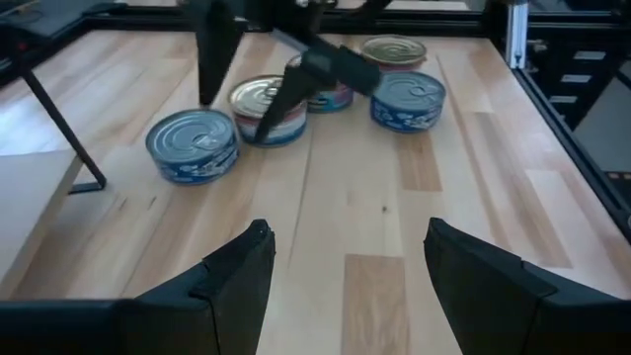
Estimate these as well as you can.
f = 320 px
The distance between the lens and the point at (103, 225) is 11.0 inches.
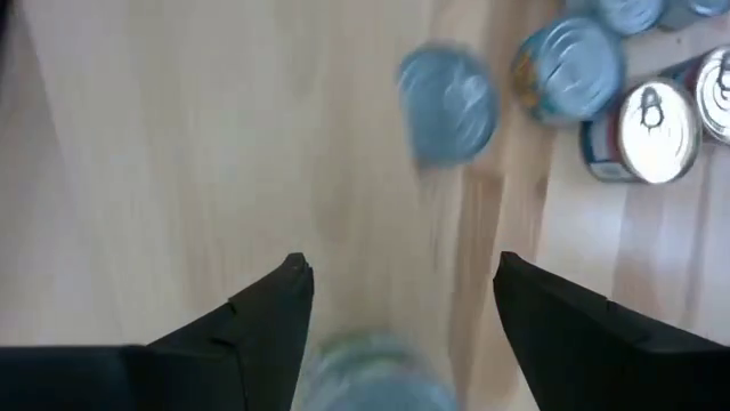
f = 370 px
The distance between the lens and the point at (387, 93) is 9.3 inches.
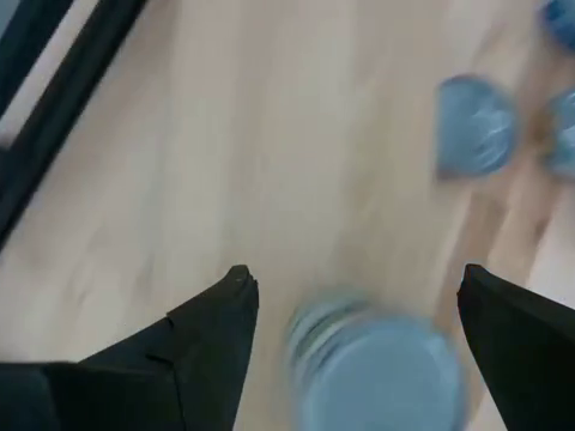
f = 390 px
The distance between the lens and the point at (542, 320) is 2.7 inches.
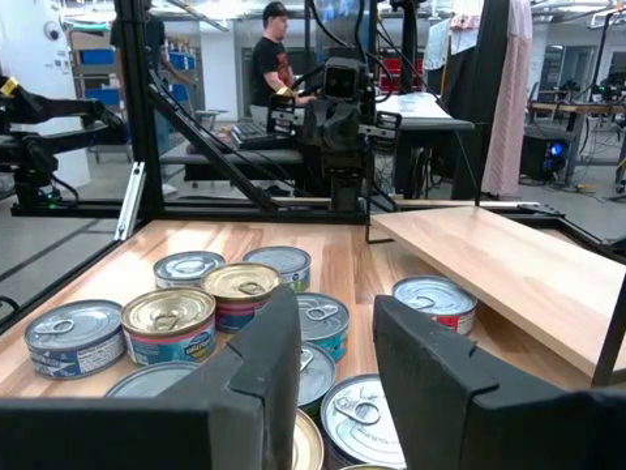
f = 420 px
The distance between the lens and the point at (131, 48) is 26.6 inches.
